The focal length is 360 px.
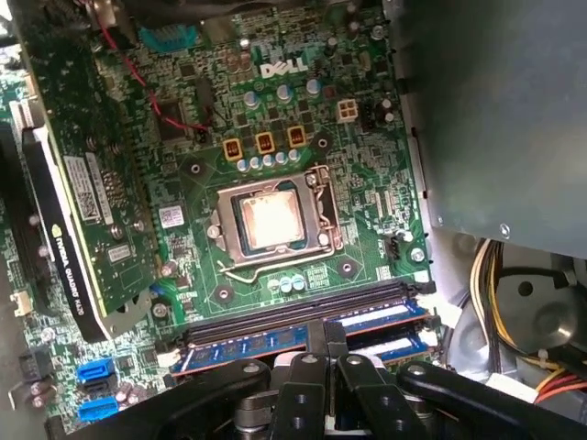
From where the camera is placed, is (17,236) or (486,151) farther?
(17,236)

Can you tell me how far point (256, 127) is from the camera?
209 mm

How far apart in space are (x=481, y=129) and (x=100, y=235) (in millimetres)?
168

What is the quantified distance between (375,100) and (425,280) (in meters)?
0.112

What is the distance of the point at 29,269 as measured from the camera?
0.199 metres

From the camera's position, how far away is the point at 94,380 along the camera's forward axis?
0.209 m

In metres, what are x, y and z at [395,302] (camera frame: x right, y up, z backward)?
(0.059, -0.046, -0.210)

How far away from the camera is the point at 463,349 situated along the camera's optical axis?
238 millimetres

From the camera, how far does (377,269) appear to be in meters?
0.219

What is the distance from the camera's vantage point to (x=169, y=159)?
0.208m

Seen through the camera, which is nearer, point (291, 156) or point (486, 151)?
point (486, 151)

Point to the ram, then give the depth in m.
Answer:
(276, 342), 0.192 m

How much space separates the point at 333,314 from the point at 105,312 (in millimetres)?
123

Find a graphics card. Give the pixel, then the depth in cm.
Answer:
(69, 203), 13.9 cm

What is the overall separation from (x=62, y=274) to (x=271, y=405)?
98mm

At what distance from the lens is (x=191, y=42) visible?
201 millimetres

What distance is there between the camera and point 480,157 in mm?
160

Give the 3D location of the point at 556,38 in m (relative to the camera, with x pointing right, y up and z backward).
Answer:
(0.078, 0.056, -0.107)

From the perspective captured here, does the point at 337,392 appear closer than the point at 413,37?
Yes
